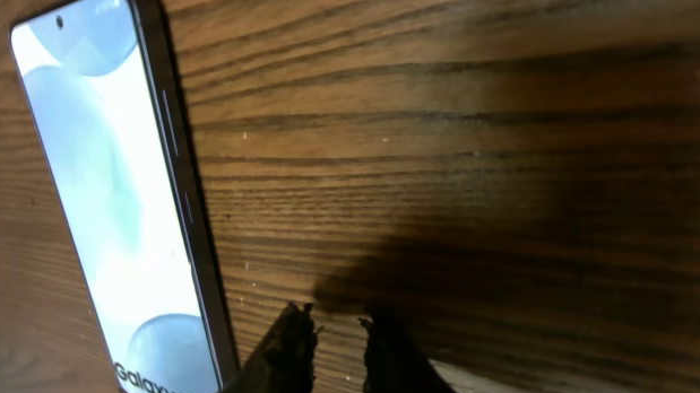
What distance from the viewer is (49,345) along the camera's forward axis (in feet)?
0.71

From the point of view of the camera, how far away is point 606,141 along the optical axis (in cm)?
6.4

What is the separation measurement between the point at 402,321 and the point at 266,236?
0.04 meters

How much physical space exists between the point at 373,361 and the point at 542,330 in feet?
0.13

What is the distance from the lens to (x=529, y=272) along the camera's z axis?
77 millimetres

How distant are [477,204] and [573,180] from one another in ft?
0.06

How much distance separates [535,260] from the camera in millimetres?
76

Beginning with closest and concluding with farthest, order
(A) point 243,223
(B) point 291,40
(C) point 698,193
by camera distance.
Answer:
(C) point 698,193 → (B) point 291,40 → (A) point 243,223

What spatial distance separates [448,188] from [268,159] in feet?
0.16

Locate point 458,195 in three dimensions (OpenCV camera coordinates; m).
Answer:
(0.023, 0.000, 0.079)

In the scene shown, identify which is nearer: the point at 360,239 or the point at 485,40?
the point at 485,40

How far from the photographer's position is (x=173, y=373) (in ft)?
0.46

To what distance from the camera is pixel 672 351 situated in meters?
0.07

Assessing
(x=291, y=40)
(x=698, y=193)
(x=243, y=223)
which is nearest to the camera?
(x=698, y=193)

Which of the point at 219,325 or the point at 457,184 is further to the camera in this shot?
the point at 219,325

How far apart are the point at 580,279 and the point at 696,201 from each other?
0.02 meters

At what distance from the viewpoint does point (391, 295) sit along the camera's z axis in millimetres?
94

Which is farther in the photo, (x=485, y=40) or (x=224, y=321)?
(x=224, y=321)

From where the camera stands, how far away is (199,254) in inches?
4.59

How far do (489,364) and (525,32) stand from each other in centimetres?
7.3

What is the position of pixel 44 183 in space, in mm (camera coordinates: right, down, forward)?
(-139, -6, 164)

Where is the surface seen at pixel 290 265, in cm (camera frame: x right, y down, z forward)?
(-1.8, 2.0, 10.7)

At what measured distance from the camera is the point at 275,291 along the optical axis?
11.3 centimetres
